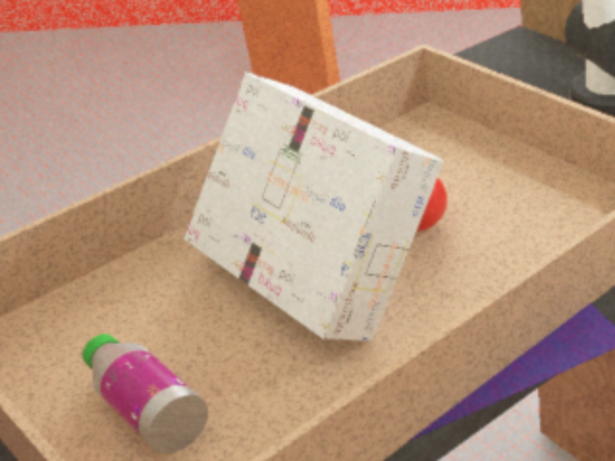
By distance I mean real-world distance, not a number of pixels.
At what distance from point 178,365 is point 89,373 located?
74mm

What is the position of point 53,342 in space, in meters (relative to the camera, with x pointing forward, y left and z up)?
(0.947, 0.218, -0.097)

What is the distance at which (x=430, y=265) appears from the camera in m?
0.945

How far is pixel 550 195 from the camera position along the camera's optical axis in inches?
39.67

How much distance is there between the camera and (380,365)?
845 mm

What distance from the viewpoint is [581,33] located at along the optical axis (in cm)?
107.9

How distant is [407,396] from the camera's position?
75.2cm

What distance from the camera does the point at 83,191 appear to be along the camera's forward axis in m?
2.840

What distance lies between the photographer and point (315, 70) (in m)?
2.821

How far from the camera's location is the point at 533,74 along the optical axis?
4.072 feet

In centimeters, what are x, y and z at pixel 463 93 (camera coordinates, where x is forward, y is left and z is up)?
(115.0, -17.9, 15.8)

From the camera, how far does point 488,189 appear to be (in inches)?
40.73

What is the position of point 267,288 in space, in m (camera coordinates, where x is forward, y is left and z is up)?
(0.891, 0.033, -0.050)
